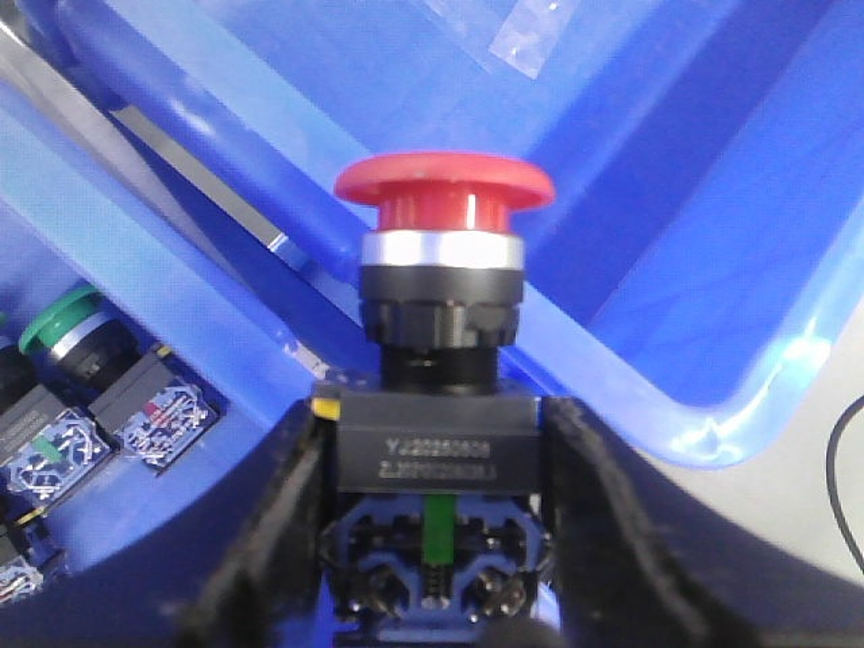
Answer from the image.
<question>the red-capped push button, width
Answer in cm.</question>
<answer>Looks like 1.1 cm.</answer>
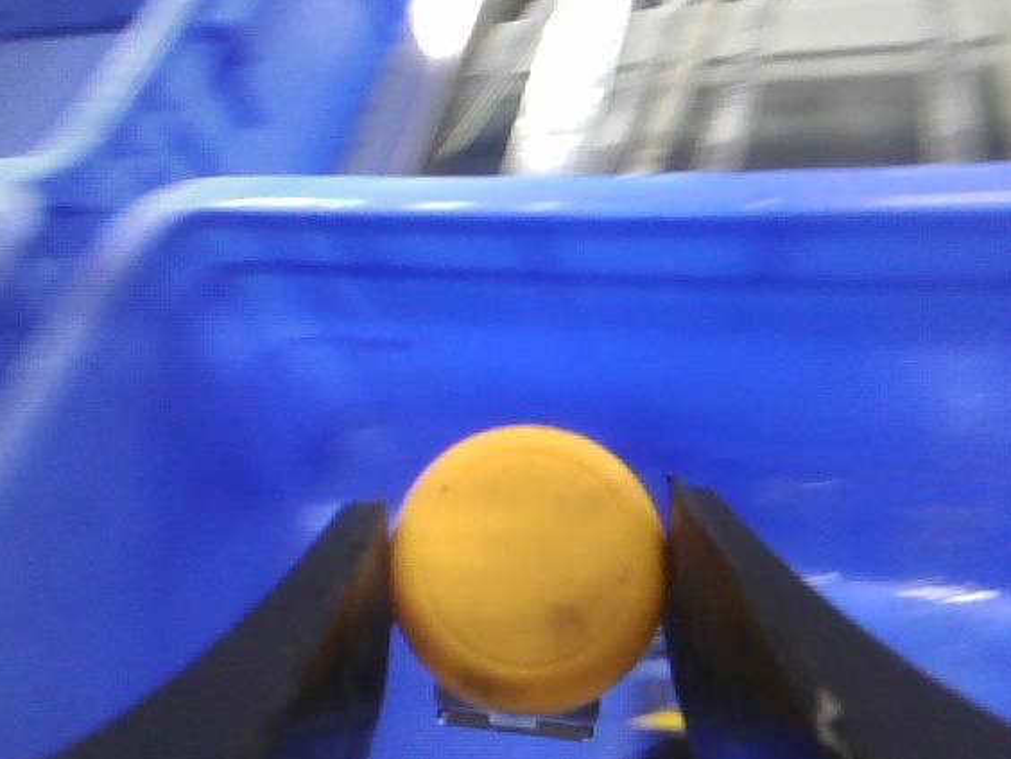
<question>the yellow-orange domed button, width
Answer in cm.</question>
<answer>Looks like 3.3 cm.</answer>
